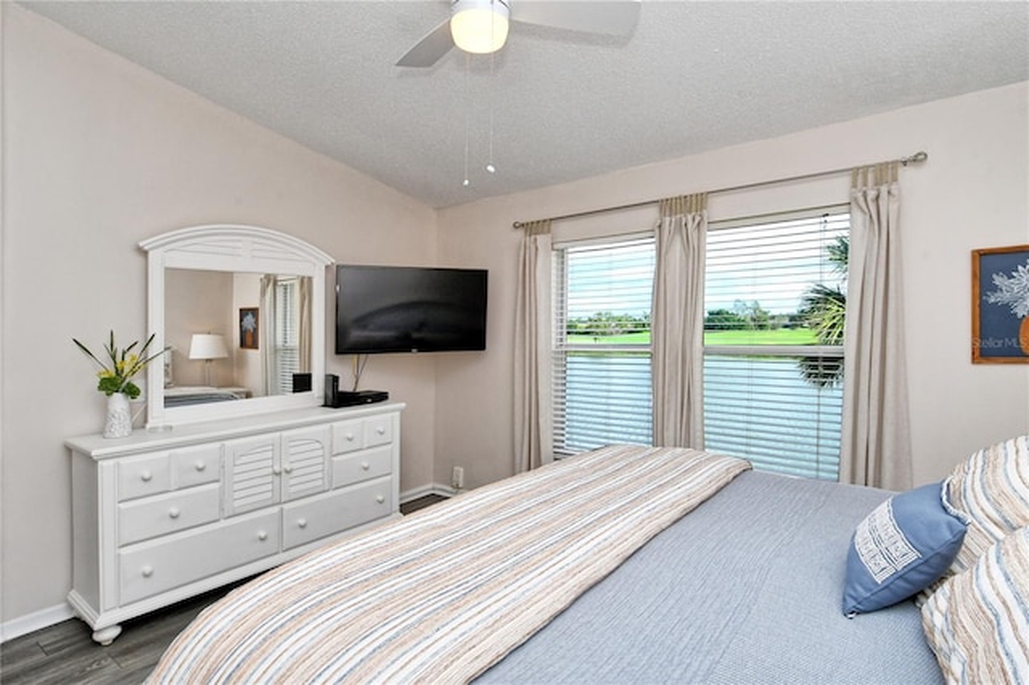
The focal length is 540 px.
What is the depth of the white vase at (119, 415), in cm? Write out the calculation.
Endpoints: (119, 392), (117, 438)
Real span: about 21.4 cm
Span in the image = sqrt((119 - 117)^2 + (438 - 392)^2) = 46 px
Distance = focal length * real span / span in the image = 540 * 21.4 / 46 = 251.2 cm
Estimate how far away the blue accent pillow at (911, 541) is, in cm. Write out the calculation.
Endpoints: (841, 599), (967, 523)
Real span: about 31.4 cm
Span in the image = sqrt((967 - 841)^2 + (599 - 523)^2) = 147 px
Distance = focal length * real span / span in the image = 540 * 31.4 / 147 = 115.3 cm
